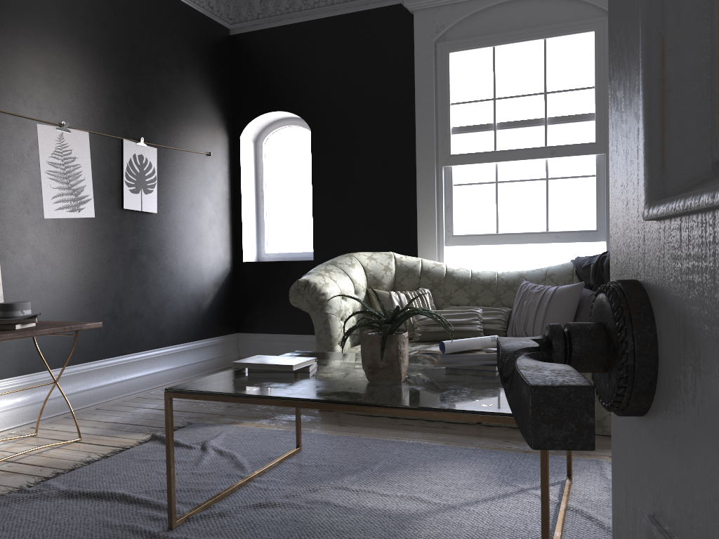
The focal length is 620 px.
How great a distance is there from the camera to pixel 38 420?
3.90 meters

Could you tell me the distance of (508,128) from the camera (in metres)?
5.40

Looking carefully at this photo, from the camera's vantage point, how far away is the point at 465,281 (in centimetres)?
501

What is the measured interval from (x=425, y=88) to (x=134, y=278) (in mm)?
3044

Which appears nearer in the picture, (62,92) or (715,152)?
(715,152)

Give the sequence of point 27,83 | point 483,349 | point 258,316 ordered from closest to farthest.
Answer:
point 483,349 < point 27,83 < point 258,316

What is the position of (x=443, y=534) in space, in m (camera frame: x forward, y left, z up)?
(2.36, -0.32, -0.96)

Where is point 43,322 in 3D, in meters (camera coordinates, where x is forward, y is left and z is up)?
(3.87, 1.97, -0.25)

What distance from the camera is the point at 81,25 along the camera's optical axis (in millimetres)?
4706

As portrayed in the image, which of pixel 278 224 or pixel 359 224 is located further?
pixel 278 224

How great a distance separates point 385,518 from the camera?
2515mm

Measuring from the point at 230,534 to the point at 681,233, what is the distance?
242 cm

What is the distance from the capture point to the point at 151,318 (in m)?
5.40

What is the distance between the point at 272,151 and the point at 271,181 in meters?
0.32

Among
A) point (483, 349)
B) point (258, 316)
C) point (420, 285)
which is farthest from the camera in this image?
point (258, 316)

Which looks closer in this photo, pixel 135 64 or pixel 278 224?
pixel 135 64

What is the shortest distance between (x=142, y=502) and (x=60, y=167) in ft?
9.28

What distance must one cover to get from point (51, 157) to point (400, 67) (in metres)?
3.14

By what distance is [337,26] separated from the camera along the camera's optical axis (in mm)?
6067

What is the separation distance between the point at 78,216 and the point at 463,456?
130 inches

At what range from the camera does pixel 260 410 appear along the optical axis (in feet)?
14.6

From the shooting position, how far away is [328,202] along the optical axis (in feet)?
20.2

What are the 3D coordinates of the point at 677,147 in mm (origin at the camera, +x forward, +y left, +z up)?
(311, -159, 67)
